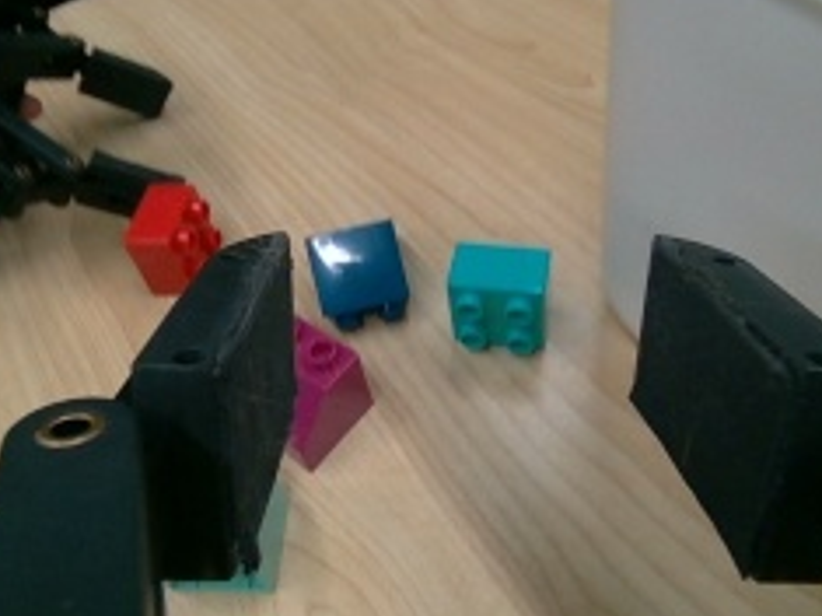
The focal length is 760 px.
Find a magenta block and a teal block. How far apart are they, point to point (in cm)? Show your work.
Magenta block: at (334, 400), depth ~ 23.4 cm
Teal block: at (498, 271), depth ~ 24.6 cm
Gap in the image plane ~ 6.5 cm
Depth gap = 24.6 - 23.4 = 1.2 cm
Straight-line distance = sqrt(gap in the image plane**2 + depth gap**2) = sqrt(6.5**2 + 1.2**2) = 6.6 cm
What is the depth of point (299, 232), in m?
0.315
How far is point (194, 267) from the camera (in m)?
0.295
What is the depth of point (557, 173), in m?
0.317
